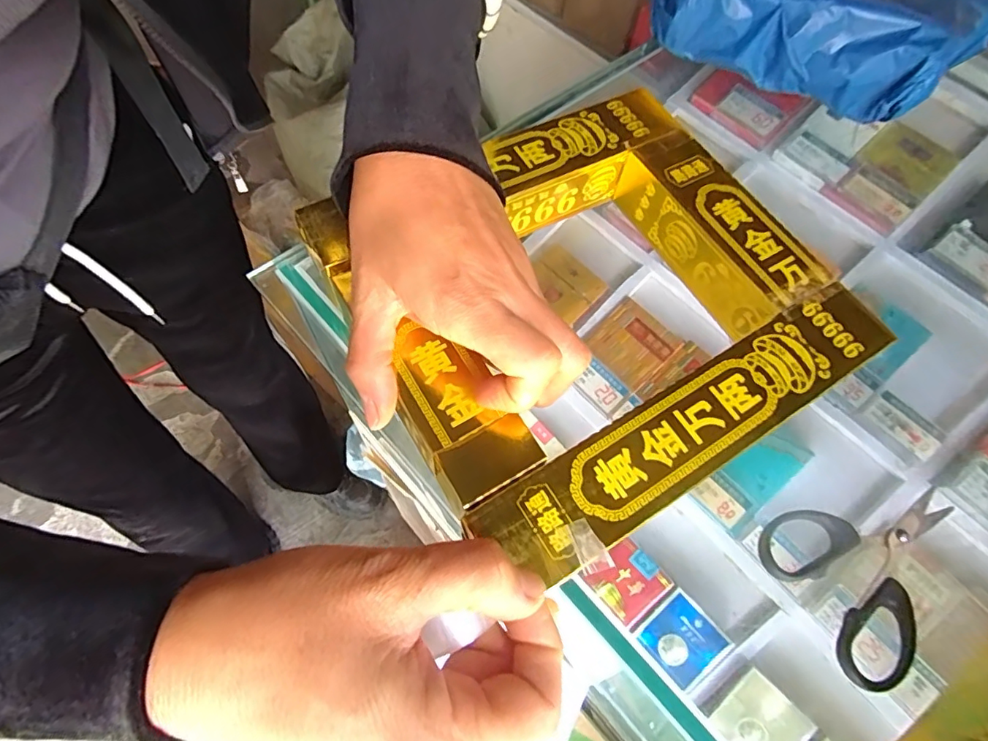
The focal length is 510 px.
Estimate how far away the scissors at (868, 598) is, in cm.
24.1
